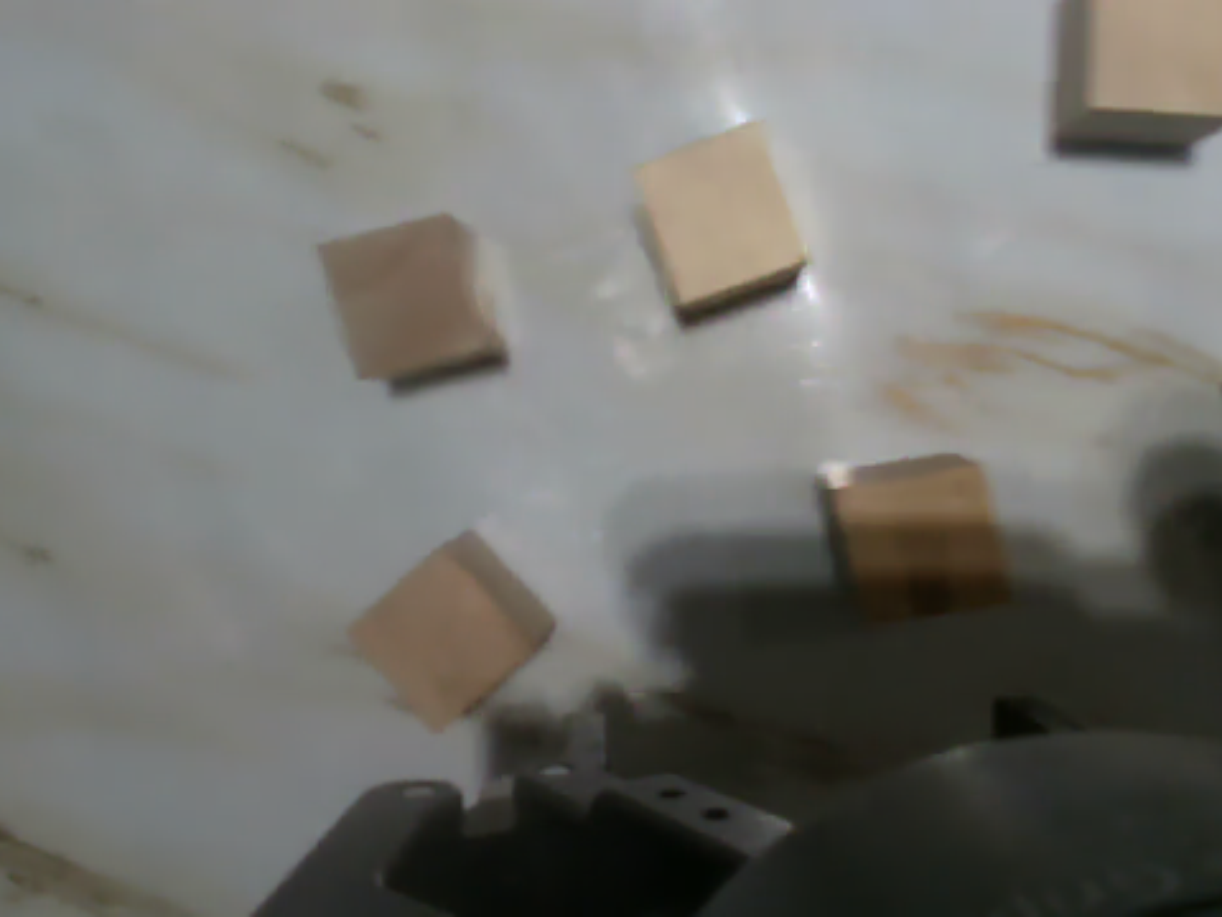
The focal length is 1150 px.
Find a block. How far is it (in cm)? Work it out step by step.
Pixel: (456, 627)
Opposite edges: (392, 685), (512, 575)
Size in the image = sqrt((512 - 392)^2 + (685 - 575)^2) = 163 px
True size: about 3.6 cm
Depth = focal length * true size / size in the image = 1150 * 3.6 / 163 = 25.4 cm
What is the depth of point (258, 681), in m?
0.28
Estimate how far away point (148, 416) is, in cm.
27.9
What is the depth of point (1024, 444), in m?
0.26
